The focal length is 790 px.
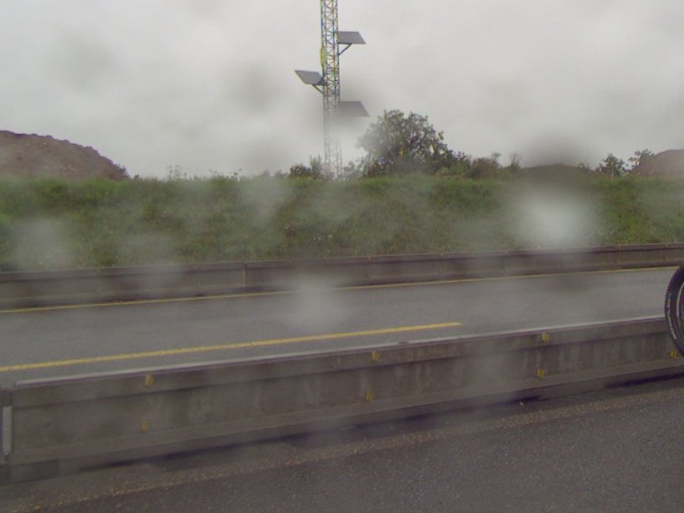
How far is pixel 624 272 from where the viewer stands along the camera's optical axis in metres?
4.64

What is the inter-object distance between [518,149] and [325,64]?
53.6 ft

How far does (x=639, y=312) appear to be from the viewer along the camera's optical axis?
459cm

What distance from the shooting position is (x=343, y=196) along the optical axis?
22.6 metres

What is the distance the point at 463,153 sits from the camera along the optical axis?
153 ft

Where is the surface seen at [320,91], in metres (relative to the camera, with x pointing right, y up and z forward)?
(-0.95, 7.26, 35.66)

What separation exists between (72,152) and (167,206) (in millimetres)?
13684

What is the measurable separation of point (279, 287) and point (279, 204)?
8860 millimetres

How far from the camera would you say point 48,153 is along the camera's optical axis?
1177 inches

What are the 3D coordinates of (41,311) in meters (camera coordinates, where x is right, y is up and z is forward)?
(-4.16, -0.71, 11.19)

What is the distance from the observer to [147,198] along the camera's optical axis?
2030 centimetres

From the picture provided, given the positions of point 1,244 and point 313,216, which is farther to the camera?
point 313,216

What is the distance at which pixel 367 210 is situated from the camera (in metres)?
22.1

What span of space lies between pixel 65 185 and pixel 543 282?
56.5ft

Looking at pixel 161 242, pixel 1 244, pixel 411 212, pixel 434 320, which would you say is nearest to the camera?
pixel 434 320

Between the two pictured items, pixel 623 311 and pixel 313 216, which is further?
pixel 313 216

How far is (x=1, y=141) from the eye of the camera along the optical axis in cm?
2996

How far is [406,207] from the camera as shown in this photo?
2295cm

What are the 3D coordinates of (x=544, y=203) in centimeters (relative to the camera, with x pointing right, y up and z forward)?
(666, 168, 2556)

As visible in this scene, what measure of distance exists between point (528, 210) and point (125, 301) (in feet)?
53.3

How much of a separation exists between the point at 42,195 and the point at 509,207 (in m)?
13.6

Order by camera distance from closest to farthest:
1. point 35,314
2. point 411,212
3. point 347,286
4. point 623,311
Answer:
point 623,311
point 35,314
point 347,286
point 411,212
